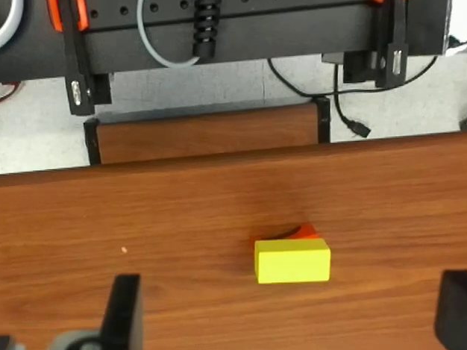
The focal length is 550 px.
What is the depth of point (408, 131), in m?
1.29
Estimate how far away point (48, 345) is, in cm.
55.1
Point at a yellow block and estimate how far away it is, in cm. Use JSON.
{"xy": [293, 262], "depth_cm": 46.3}
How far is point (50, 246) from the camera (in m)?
0.52
